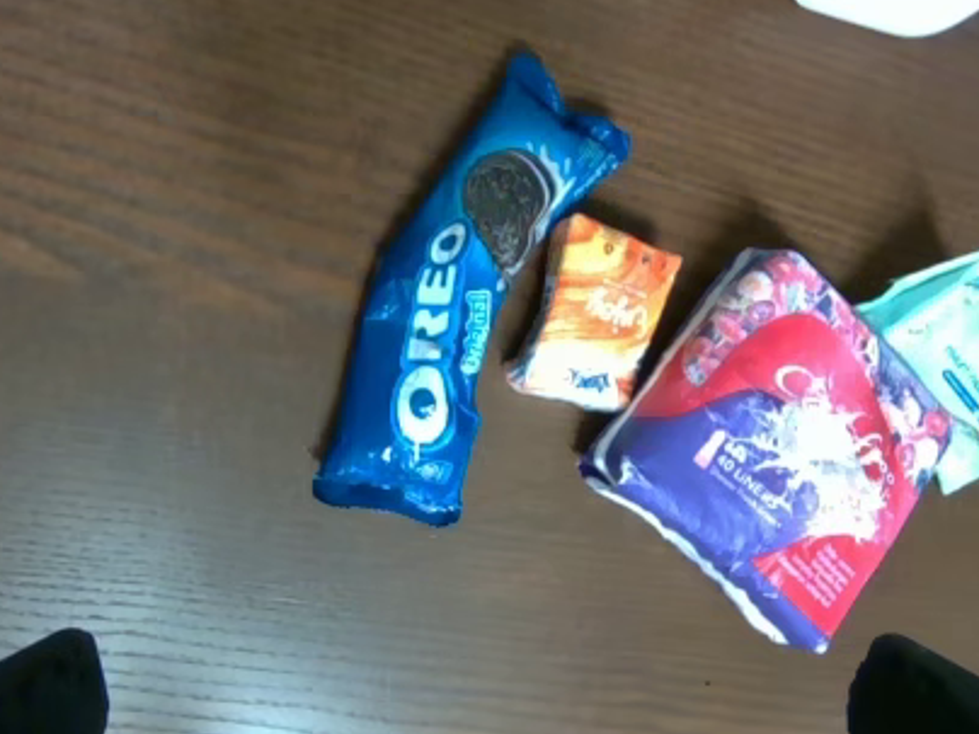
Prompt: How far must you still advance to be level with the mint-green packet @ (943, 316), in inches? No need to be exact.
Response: 10in.

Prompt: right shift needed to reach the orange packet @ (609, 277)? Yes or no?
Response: Yes.

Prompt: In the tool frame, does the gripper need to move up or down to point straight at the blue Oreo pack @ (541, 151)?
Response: Up.

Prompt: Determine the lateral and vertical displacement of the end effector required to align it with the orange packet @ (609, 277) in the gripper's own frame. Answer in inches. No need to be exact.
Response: 2in right and 1in down.

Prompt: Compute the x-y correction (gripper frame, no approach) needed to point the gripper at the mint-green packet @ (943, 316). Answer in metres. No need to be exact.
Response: 0.21m right and 0.05m down.

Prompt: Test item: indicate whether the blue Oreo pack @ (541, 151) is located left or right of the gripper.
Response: Right.

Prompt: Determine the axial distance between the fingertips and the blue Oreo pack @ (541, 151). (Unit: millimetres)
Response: 247mm.

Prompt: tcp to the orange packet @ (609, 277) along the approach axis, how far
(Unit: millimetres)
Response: 235mm.

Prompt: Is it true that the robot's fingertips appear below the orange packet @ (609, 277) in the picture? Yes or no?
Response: Yes.

